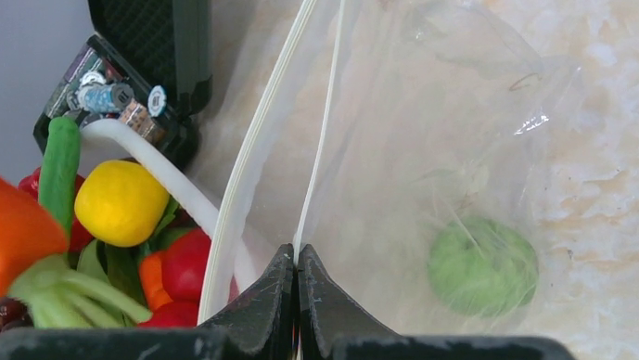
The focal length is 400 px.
What gripper opening do I need for the yellow lemon? Give it in mm. 74
Can you tell how far the yellow lemon is from the camera? Give it in mm. 340
the red pepper located at column 175, row 314 or the long green pod located at column 63, row 146 nearer to camera red pepper
